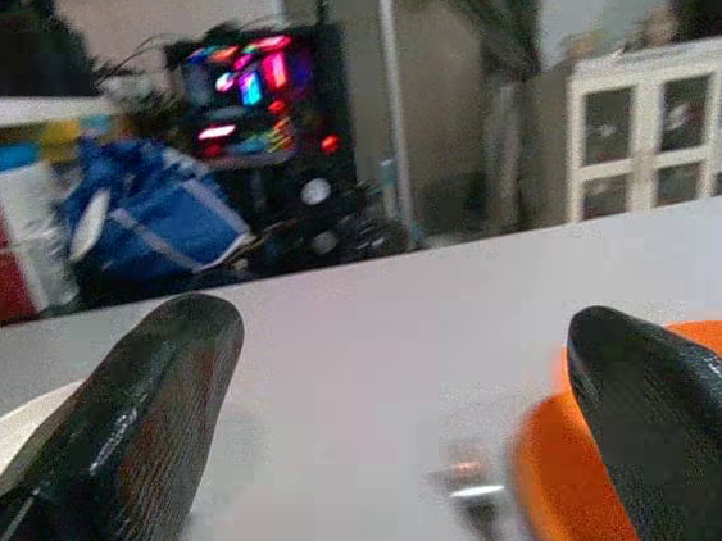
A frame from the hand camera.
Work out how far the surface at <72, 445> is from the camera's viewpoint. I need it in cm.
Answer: 5.8
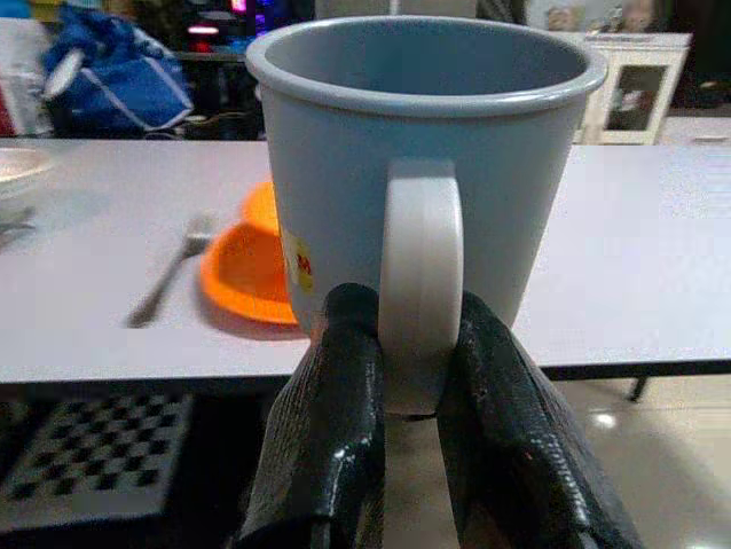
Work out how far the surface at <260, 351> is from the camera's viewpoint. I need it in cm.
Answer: 32.1
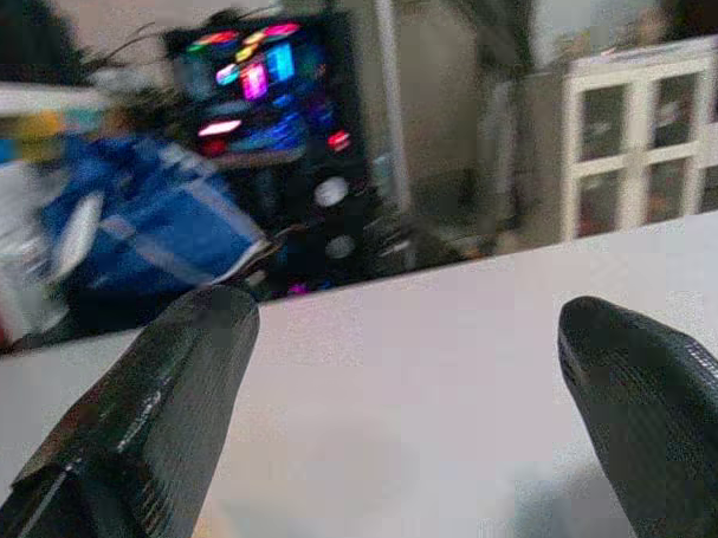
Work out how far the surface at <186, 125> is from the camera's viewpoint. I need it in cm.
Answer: 102.5
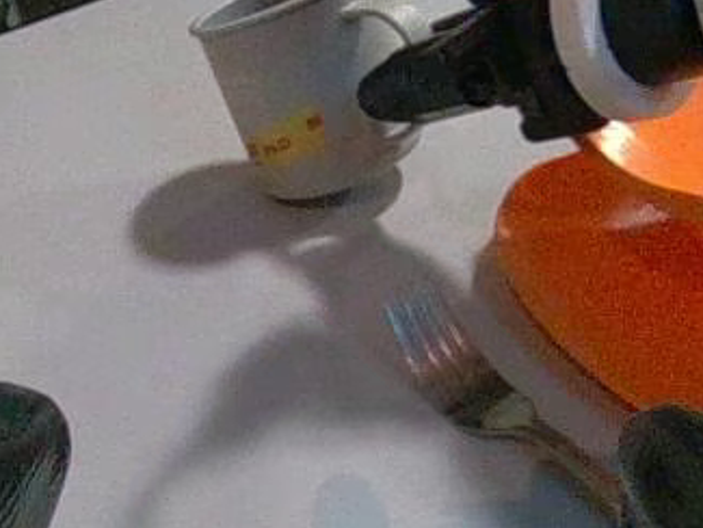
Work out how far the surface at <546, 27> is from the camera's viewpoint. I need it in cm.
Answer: 25.6
